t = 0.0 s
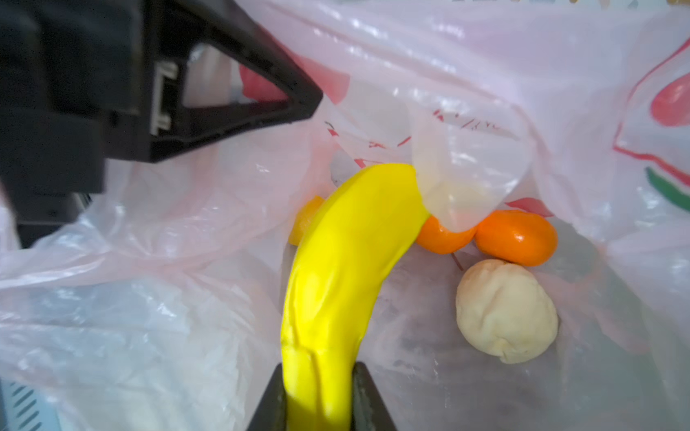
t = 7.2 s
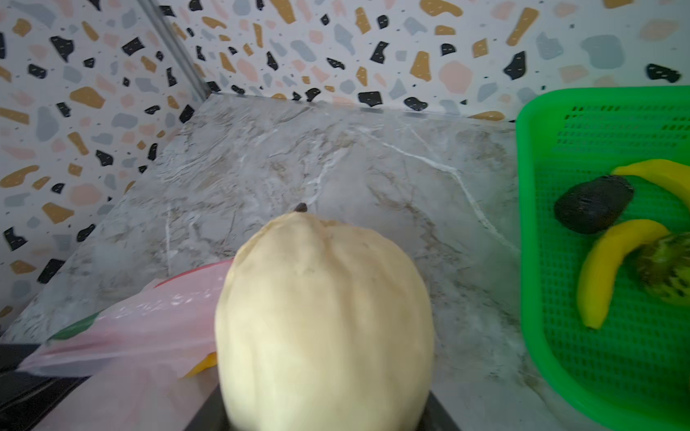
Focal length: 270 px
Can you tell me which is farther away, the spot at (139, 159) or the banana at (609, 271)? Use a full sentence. Of the spot at (139, 159) and the banana at (609, 271), the one sitting further away is the spot at (139, 159).
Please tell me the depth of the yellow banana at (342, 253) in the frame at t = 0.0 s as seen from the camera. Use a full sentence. The yellow banana at (342, 253) in the frame at t = 0.0 s lies at roughly 86 millimetres from the camera.
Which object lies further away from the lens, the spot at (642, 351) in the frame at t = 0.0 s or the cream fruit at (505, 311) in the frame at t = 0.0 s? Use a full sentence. Checking the spot at (642, 351) in the frame at t = 0.0 s against the cream fruit at (505, 311) in the frame at t = 0.0 s, the farther from the camera turns out to be the spot at (642, 351) in the frame at t = 0.0 s.
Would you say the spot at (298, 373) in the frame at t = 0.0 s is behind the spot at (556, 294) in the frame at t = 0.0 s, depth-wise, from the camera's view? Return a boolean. False
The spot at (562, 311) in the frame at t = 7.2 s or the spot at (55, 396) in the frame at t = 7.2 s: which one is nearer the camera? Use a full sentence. Checking the spot at (562, 311) in the frame at t = 7.2 s against the spot at (55, 396) in the frame at t = 7.2 s, the one with less depth is the spot at (55, 396) in the frame at t = 7.2 s.
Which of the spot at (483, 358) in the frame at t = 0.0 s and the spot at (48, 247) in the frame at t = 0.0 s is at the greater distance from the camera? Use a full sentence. Of the spot at (483, 358) in the frame at t = 0.0 s and the spot at (48, 247) in the frame at t = 0.0 s, the more remote from the camera is the spot at (483, 358) in the frame at t = 0.0 s.
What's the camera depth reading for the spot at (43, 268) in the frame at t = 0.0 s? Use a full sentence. Looking through the camera, the spot at (43, 268) in the frame at t = 0.0 s is about 86 millimetres away.
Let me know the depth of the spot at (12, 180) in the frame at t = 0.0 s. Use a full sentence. The z-distance from the camera to the spot at (12, 180) in the frame at t = 0.0 s is 65 millimetres.
